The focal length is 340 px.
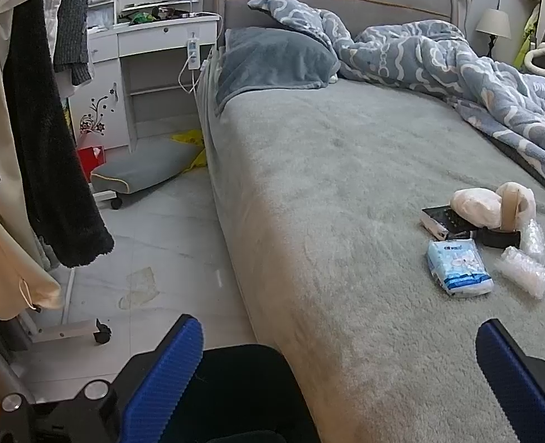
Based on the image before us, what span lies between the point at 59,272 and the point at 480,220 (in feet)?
3.714

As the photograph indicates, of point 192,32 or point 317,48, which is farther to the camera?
point 192,32

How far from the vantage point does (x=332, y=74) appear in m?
1.097

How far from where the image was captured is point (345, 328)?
302 mm

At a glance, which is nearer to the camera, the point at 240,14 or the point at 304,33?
the point at 304,33

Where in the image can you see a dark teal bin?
(227, 438)

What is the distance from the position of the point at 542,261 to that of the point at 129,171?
1.370 m

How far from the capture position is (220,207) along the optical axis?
3.251 feet

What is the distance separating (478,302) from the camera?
0.936 ft

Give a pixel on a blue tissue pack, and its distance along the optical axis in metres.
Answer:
(458, 268), 0.302 metres

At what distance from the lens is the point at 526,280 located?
277mm

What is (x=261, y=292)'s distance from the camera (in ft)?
1.697

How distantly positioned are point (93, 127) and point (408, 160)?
152.7 cm

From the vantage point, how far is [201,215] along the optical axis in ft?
4.036

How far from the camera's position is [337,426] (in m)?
0.275

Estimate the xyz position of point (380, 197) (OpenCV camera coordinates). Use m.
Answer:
(0.150, -0.034, 0.460)

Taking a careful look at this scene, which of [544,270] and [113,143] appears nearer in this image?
[544,270]

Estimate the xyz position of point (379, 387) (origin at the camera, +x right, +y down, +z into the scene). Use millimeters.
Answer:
(82, 136, 246)

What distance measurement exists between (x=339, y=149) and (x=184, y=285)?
0.594 meters
